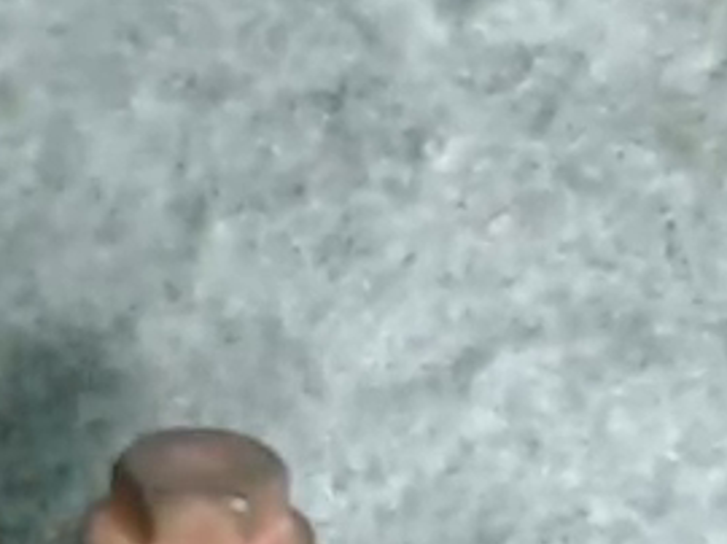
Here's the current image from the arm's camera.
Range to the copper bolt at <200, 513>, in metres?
Its depth is about 0.107 metres.
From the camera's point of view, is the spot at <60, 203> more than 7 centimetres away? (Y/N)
Y.
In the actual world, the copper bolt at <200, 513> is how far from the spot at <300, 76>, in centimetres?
Roughly 6.8 centimetres in a straight line.
